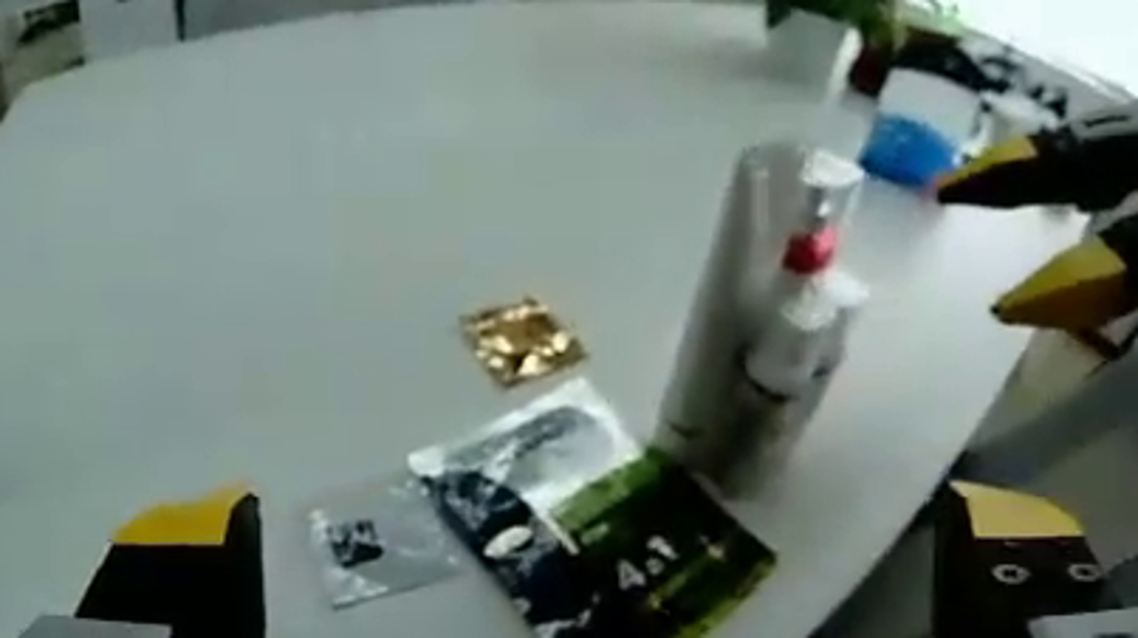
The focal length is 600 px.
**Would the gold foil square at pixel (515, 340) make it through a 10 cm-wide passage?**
Yes.

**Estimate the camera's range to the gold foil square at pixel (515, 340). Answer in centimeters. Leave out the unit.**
37.7

